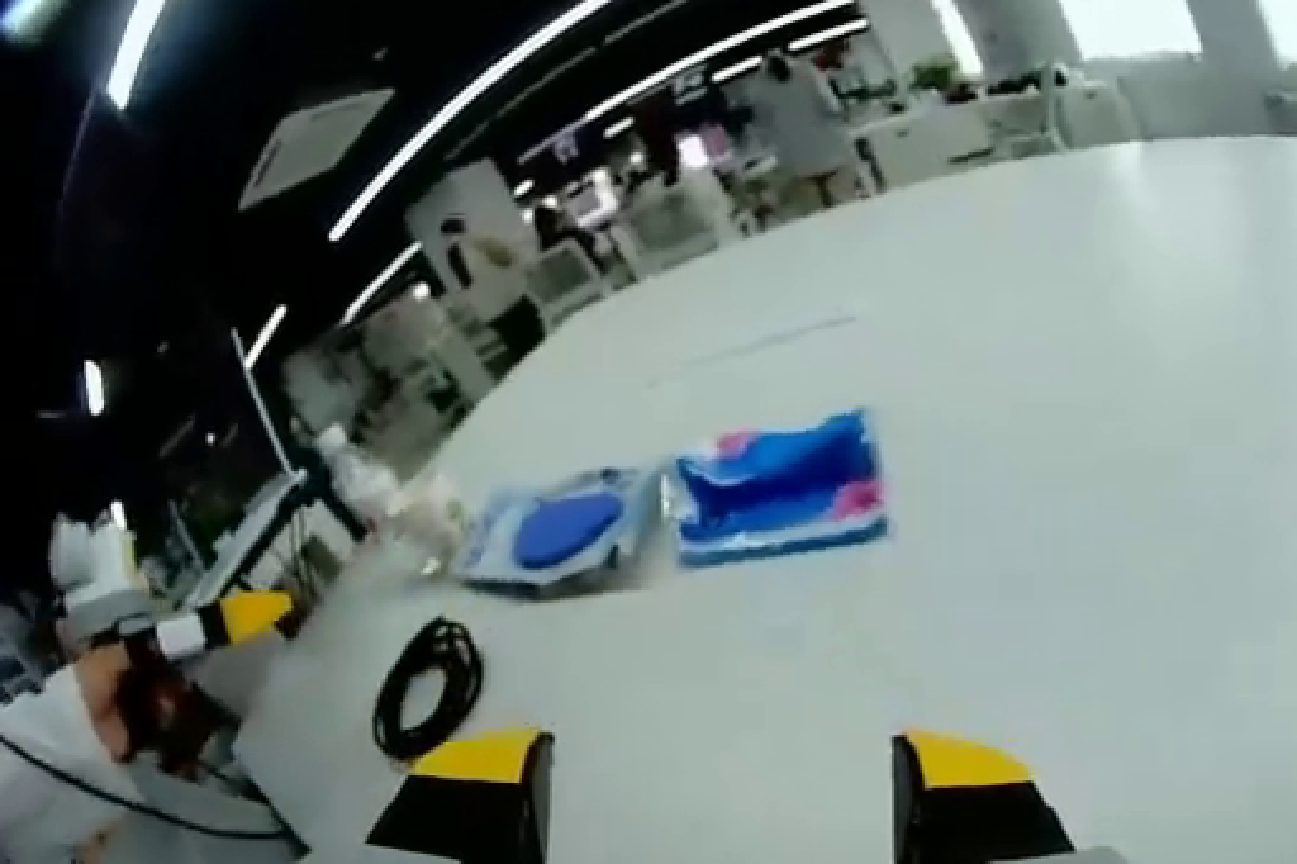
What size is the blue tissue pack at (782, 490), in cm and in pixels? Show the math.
True span ≈ 13.0 cm
Opposite edges: (669, 511), (881, 472)
Apparent span = √((881 - 669)² + (511 - 472)²) = 216 px
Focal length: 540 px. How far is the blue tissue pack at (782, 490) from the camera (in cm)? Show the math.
Distance = focal length × true span / apparent span = 540 × 13.0 / 216 = 32.5 cm
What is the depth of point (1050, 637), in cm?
17.9
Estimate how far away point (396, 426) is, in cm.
443.4
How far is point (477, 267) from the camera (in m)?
2.989
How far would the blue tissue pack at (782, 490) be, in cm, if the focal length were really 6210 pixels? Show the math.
Distance = focal length × true span / apparent span = 6210 × 13.0 / 216 = 373.8 cm
